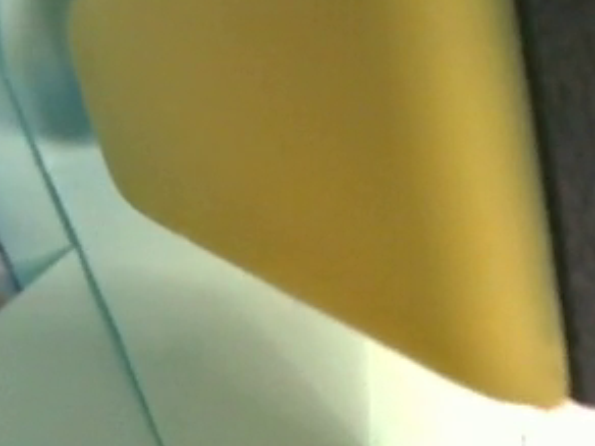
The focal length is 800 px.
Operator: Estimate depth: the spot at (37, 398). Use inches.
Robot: 2.8 in.
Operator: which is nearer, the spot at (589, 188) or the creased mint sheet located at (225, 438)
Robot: Should be the spot at (589, 188).
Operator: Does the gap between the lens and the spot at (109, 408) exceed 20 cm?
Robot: no
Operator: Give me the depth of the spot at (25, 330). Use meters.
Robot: Somewhere near 0.071 m.
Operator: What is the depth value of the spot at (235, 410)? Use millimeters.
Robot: That's 82 mm.
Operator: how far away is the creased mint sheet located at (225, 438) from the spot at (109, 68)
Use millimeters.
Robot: It's about 42 mm.
